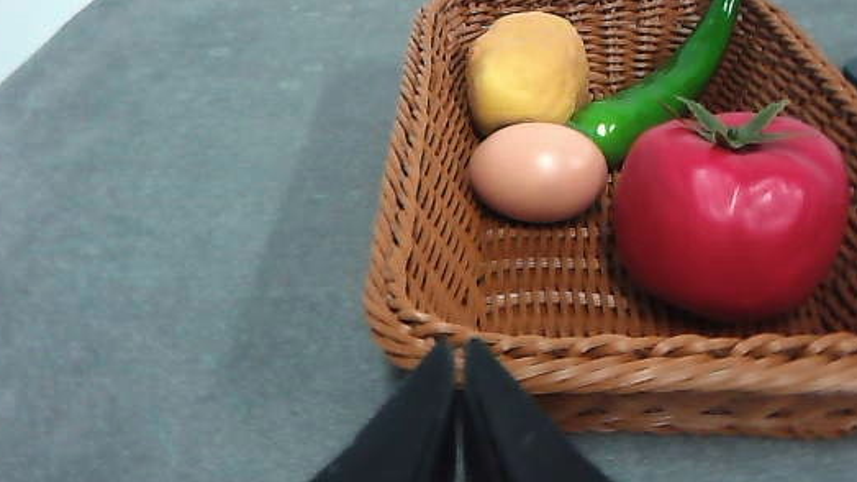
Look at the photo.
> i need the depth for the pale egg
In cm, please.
30.7 cm
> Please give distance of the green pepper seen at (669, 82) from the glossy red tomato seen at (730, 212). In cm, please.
15.4 cm
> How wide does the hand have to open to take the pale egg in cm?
5.9 cm
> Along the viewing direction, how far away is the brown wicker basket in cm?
25.6 cm
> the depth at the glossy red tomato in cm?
23.7 cm
